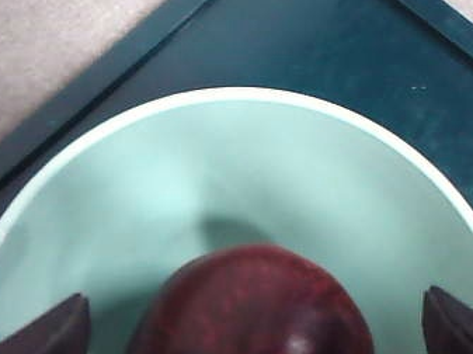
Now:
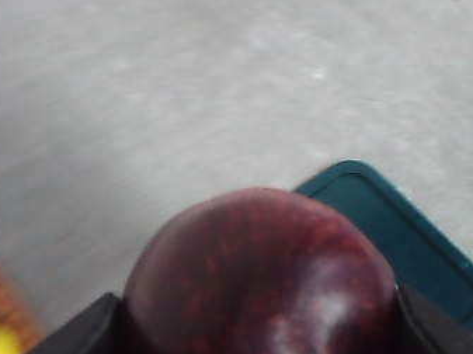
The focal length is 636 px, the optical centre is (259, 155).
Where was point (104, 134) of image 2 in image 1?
out of view
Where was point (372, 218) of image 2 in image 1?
[350, 29]
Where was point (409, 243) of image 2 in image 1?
[431, 72]
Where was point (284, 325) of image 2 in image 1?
moved
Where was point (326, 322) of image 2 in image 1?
moved
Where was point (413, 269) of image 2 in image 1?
[447, 124]
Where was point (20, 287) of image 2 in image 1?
out of view
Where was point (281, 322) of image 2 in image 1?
moved
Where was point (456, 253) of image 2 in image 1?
out of view
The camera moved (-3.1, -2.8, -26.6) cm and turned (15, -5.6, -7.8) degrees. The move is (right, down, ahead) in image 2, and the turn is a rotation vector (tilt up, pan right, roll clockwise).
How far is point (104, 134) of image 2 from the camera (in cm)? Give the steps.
In image 1: out of view, so can't triangulate
Estimated depth: about 52.6 cm
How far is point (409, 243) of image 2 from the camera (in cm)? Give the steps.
In image 1: (431, 72)
Lens distortion: small
Without the rotation = (431, 72) rotated by (-15, 5.6, 7.8) degrees = (500, 269)
Disparity in x = 500 - 409 = 91 px
Pixels from centre = 500 - 259 = 241 px
Depth = (focal length * move right - pixels from centre * move ahead) / disparity = (636 * (-3.1) - 241 * (-26.6)) / 91 = (-1971.6 - (-6410.6)) / 91 = 4439 / 91 = 48.8 cm
